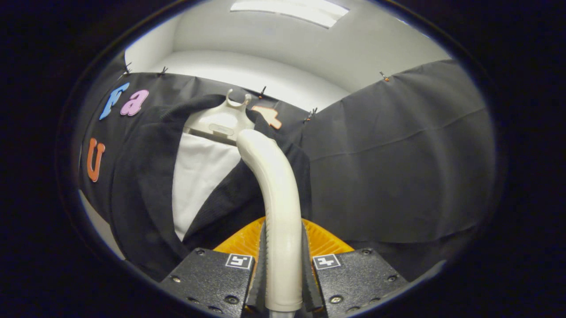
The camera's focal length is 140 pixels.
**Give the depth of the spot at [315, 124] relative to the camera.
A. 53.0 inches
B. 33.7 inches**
B

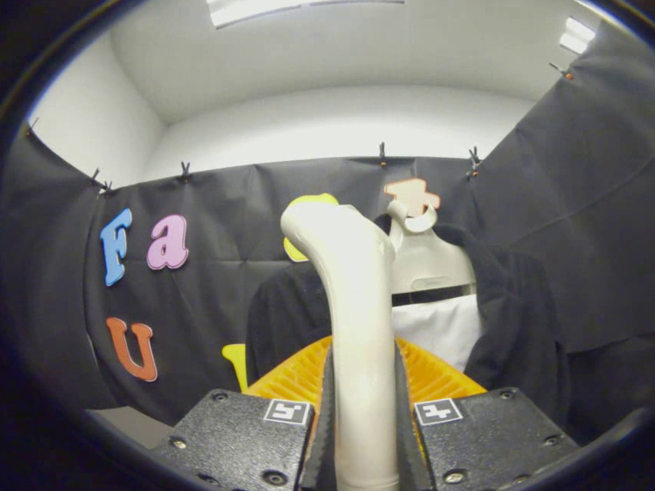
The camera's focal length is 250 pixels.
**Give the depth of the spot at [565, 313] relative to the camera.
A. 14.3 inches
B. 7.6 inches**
A

